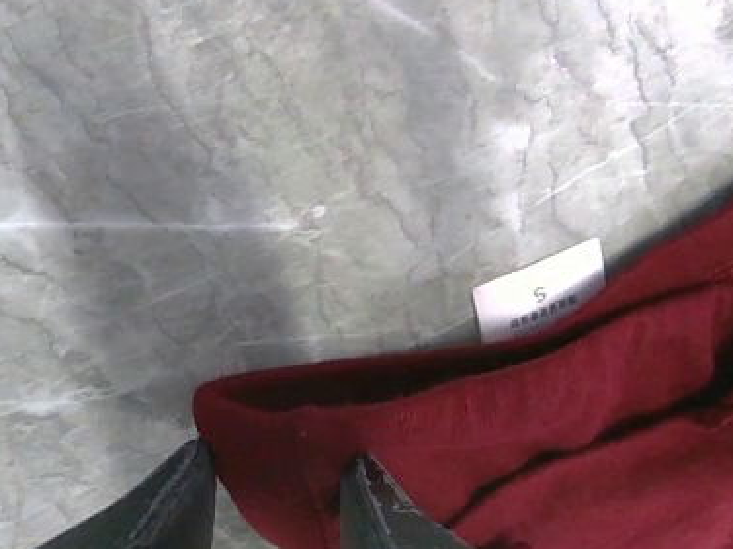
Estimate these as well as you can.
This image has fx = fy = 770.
<question>If you kept only the pixel columns with index below width / 2, would the part of the maroon cloth near (714, 438) still be visible?</question>
<answer>no</answer>
<question>Was the camera aimed too far right to have the maroon cloth near (714, 438) centred?</question>
<answer>no</answer>
